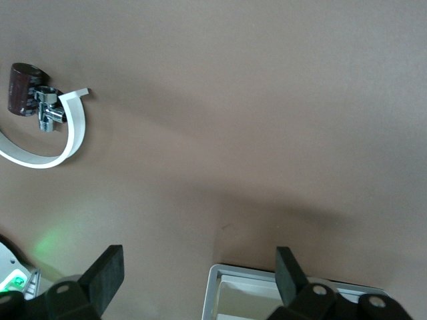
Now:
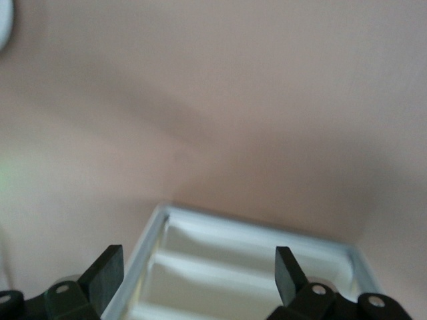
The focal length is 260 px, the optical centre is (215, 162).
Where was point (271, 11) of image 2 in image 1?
[299, 124]
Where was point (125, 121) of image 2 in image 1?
[179, 205]
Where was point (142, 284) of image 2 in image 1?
out of view
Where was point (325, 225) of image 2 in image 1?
[357, 275]
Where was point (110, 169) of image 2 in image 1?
[167, 240]
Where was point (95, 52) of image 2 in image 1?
[153, 158]
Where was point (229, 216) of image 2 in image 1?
[271, 271]
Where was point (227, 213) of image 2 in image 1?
[270, 269]
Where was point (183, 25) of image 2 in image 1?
[226, 136]
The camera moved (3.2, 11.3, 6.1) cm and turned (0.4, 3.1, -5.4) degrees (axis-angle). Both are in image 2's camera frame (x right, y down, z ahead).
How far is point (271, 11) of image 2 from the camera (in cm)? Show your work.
Match in image 1: (299, 124)
Lens distortion: small
Without the rotation = (299, 124) rotated by (-0.4, -3.1, 5.4) degrees = (287, 134)
Parallax in y = 134 - 11 = 123 px
Pixels from centre = 134 - 162 = -28 px
Depth = (focal length * move down - pixels from centre * move ahead) / parallax = (260 * 11.3 - (-28) * 6.1) / 123 = (2938 - (-170.8)) / 123 = 3108.8 / 123 = 25.3 cm
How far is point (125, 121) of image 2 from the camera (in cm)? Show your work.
Match in image 1: (179, 205)
Lens distortion: small
Without the rotation = (179, 205) rotated by (-0.4, -3.1, 5.4) degrees = (160, 203)
Parallax in y = 203 - 121 = 82 px
Pixels from centre = 203 - 162 = 41 px
Depth = (focal length * move down - pixels from centre * move ahead) / parallax = (260 * 11.3 - 41 * 6.1) / 82 = (2938 - 250.1) / 82 = 2687.9 / 82 = 32.8 cm
